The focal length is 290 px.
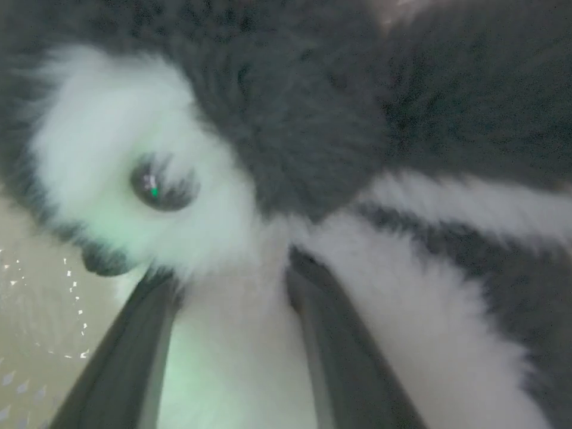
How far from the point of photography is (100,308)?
0.556 ft

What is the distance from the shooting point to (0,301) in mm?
144

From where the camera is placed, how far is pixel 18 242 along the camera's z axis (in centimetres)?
15.0

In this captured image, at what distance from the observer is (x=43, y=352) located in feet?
0.506

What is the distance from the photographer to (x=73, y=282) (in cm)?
16.4
